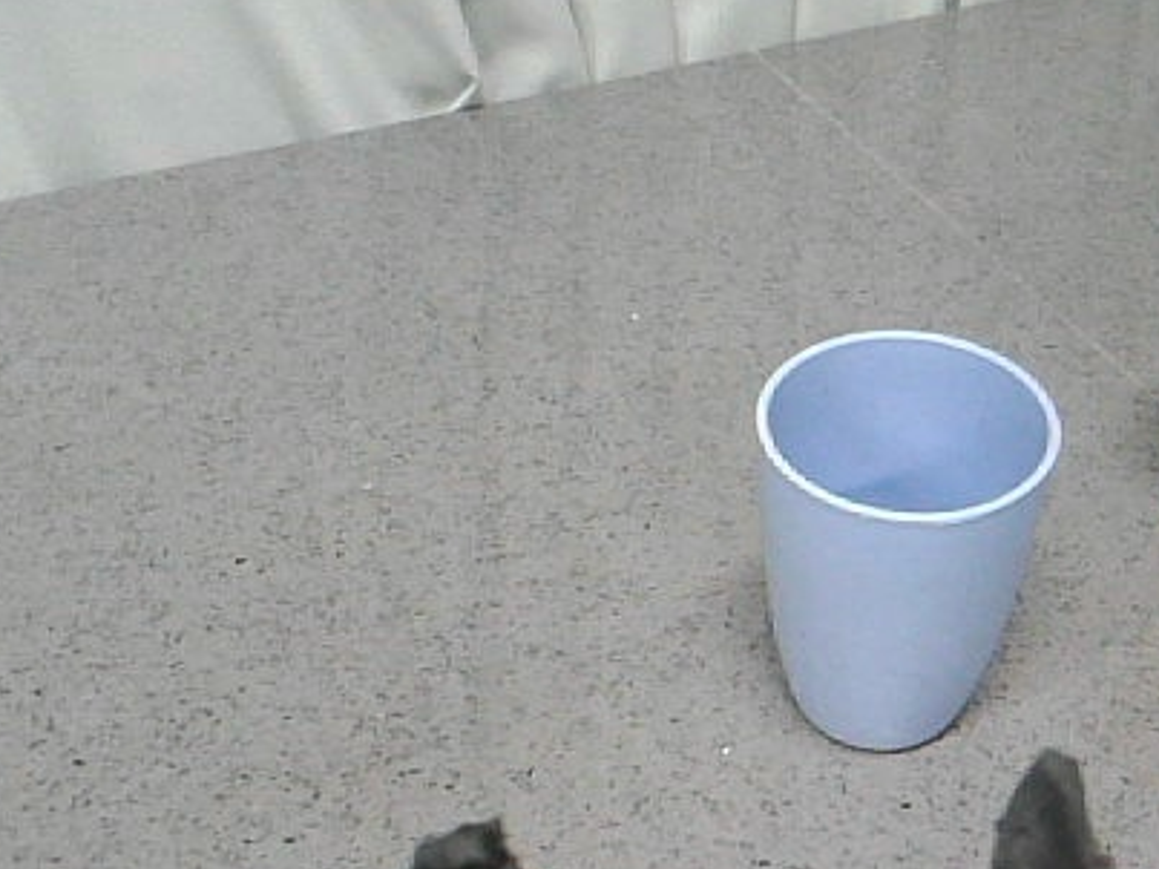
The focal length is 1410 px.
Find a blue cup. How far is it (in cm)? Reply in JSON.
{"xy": [913, 444], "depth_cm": 41.0}
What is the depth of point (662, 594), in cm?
46.7
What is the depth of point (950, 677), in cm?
39.2
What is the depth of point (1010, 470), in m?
0.385
